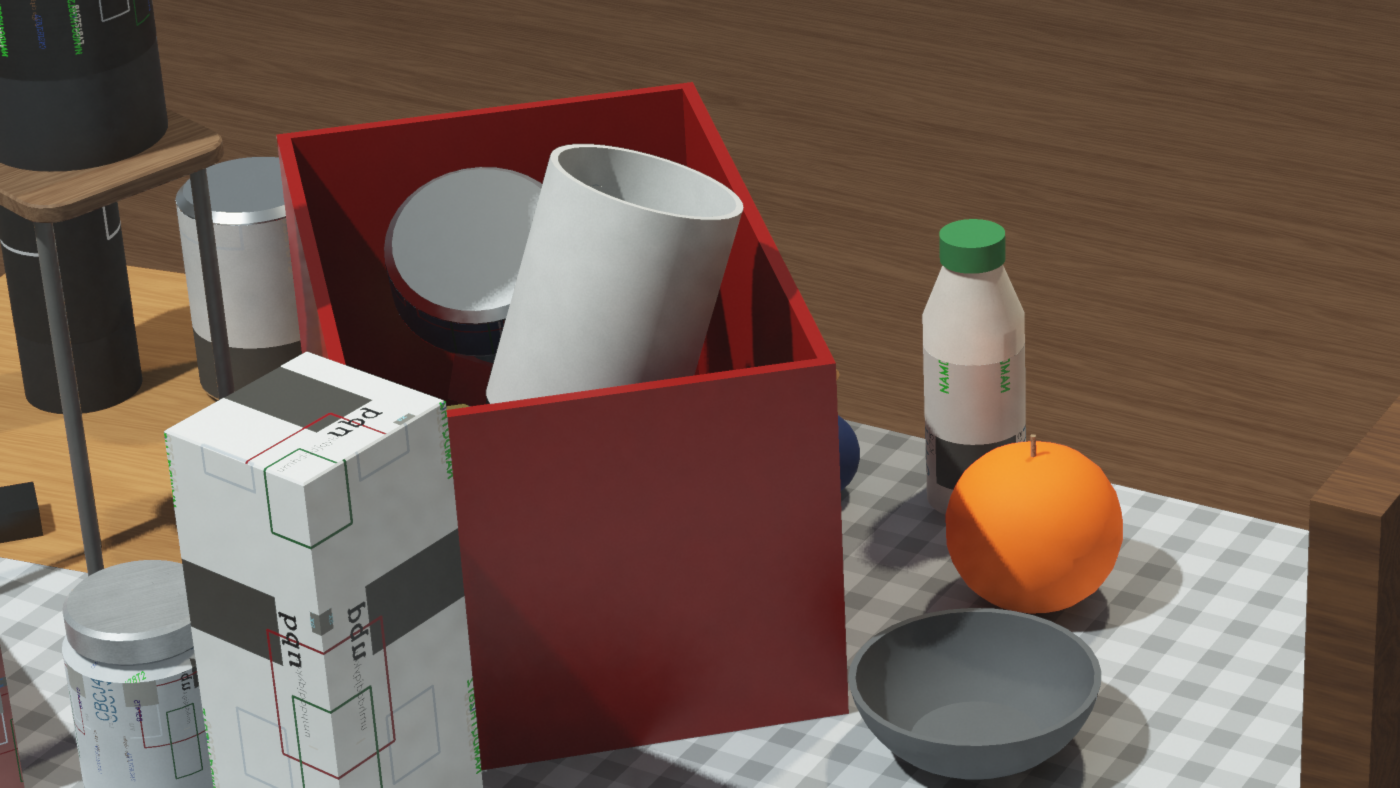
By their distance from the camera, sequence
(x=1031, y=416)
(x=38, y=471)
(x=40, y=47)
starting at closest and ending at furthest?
(x=40, y=47)
(x=38, y=471)
(x=1031, y=416)

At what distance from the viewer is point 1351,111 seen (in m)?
3.609

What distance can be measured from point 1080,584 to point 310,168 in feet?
1.366

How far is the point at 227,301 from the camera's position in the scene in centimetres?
175.8

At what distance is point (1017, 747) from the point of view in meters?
1.435

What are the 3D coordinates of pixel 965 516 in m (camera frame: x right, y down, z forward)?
(0.116, 0.054, 1.557)

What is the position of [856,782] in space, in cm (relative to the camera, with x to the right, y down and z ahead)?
(6.5, 16.1, 147.5)

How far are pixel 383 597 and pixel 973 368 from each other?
15.11 inches

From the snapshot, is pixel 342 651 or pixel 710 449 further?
pixel 710 449

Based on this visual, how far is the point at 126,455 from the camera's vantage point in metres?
1.755

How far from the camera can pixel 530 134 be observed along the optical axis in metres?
1.689

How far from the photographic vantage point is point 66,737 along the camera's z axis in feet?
5.036

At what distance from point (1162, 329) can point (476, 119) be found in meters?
1.620

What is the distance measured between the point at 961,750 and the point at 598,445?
0.629 ft

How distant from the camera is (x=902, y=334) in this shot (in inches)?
127.07

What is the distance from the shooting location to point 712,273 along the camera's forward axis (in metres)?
1.471

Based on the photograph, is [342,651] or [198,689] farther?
[198,689]
